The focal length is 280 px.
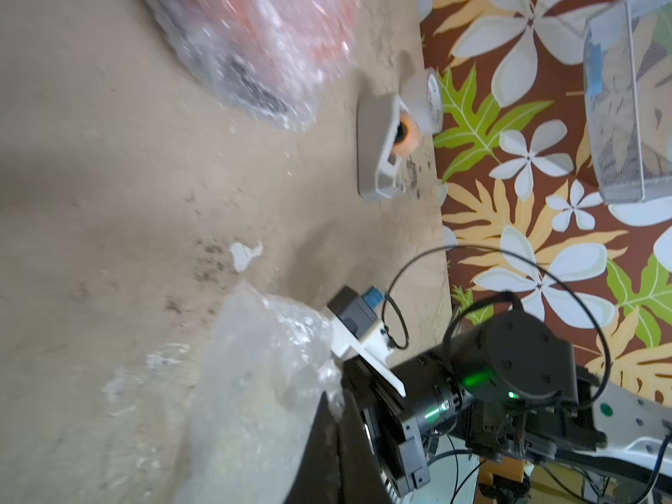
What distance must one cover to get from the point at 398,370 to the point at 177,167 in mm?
236

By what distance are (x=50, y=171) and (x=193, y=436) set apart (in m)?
0.161

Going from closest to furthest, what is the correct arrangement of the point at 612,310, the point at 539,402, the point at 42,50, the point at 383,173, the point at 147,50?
the point at 42,50 < the point at 147,50 < the point at 539,402 < the point at 383,173 < the point at 612,310

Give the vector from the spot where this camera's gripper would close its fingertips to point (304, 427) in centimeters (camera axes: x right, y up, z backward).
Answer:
(-2.4, -7.3, -11.5)

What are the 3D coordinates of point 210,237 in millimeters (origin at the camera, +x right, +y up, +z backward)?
(-86, 10, -193)

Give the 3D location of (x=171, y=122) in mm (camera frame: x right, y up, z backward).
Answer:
(-101, 75, -172)

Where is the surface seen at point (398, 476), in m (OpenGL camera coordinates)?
(0.048, -0.161, -0.218)

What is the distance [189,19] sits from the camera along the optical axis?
0.157 metres

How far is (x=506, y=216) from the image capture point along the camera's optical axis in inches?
25.78

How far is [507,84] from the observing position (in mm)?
580

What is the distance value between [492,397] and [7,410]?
277 millimetres

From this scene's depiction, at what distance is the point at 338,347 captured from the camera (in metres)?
0.219

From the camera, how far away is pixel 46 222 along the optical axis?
129 mm

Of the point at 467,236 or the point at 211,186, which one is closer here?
the point at 211,186

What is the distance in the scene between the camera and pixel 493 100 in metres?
0.599

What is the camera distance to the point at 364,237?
36.1cm

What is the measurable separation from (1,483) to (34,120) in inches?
5.76

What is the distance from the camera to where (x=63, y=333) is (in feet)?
0.439

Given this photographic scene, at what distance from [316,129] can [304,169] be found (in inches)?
1.79

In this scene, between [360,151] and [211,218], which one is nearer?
[211,218]

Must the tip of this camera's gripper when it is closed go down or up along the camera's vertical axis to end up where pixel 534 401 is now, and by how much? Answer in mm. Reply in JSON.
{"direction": "down", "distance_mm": 46}

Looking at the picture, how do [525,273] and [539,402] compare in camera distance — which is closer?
[539,402]

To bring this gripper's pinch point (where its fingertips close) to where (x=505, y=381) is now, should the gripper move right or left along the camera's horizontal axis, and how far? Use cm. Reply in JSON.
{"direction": "right", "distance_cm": 11.6}

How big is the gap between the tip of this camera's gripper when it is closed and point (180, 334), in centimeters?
12.7

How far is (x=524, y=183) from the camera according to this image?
615mm

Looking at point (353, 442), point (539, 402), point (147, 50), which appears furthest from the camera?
point (539, 402)

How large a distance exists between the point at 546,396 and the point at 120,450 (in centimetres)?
26.1
